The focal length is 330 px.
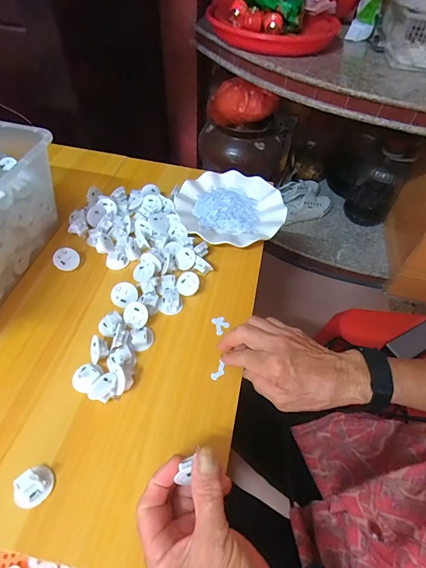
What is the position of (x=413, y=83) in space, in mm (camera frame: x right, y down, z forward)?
(514, -515, 824)

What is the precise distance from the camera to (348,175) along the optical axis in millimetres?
1321

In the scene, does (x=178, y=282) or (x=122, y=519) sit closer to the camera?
(x=122, y=519)

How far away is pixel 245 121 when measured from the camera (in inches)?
42.22

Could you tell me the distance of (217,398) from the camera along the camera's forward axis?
379 millimetres

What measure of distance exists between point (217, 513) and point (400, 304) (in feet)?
3.522

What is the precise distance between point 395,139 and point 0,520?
4.111 ft

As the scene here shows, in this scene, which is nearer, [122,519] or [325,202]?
[122,519]

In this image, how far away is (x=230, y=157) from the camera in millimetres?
1114

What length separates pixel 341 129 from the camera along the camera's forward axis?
3.814 feet

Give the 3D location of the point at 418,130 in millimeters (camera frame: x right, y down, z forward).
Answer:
(468, -350, 733)

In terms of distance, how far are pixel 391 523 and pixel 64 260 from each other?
47.8 cm

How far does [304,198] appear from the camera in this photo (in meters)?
1.231

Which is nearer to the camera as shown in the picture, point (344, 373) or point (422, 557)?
point (422, 557)

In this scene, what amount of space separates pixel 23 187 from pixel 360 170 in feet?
3.980

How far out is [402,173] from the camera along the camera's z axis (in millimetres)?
1065

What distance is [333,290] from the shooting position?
1160 millimetres

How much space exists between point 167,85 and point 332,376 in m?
1.141

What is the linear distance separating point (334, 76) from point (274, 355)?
0.768 meters

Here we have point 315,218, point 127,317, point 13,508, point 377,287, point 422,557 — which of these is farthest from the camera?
point 315,218

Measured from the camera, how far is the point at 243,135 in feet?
3.608

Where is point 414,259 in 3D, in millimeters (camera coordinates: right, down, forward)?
(613, -74, 987)

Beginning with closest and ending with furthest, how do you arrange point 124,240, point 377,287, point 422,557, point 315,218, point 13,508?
1. point 422,557
2. point 13,508
3. point 124,240
4. point 377,287
5. point 315,218
